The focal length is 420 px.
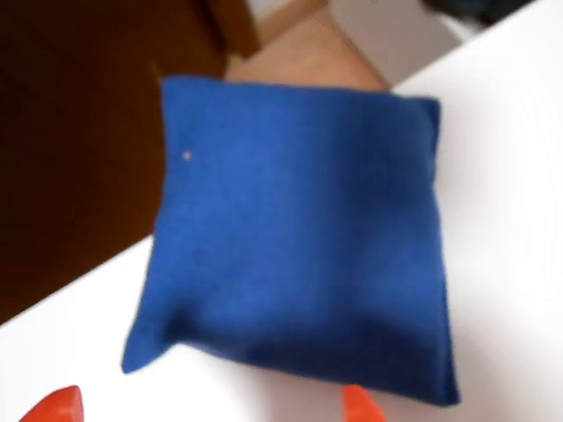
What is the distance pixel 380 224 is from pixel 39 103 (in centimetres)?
45.2

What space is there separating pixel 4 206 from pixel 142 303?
0.401 metres

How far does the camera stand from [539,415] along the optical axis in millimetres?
121

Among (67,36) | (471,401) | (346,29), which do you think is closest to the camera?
(471,401)

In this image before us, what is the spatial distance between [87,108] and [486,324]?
0.521 m

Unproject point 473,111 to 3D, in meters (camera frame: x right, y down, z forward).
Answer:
(0.066, -0.034, 0.141)

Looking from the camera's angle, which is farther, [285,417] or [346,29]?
[346,29]

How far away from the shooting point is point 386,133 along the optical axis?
0.137 metres

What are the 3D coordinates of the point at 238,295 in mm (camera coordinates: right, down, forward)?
(-13, 26, 132)

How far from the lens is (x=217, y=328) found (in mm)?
132

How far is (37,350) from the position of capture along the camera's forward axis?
150 millimetres

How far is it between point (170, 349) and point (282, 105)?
8.8cm

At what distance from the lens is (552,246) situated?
129mm

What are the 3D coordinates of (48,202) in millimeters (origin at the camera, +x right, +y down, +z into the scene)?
(-270, -10, 512)

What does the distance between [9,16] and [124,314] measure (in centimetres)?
38.6

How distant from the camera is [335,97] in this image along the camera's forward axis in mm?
142

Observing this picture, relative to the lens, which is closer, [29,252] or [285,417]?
[285,417]

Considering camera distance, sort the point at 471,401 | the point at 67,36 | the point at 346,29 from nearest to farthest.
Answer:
the point at 471,401 < the point at 67,36 < the point at 346,29

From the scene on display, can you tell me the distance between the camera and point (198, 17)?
68.8 centimetres

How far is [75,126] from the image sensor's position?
1.698ft

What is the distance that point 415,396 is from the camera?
0.406ft

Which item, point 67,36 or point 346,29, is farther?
point 346,29

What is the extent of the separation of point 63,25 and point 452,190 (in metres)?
0.471
